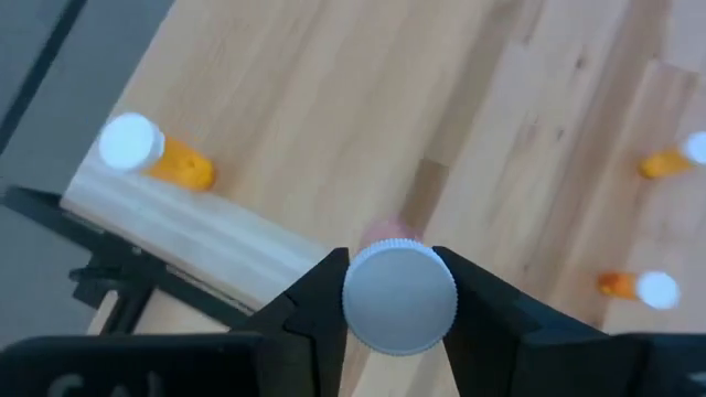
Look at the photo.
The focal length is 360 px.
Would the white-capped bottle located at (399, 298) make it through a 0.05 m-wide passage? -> yes
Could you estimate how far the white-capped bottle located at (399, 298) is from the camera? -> 0.080 m
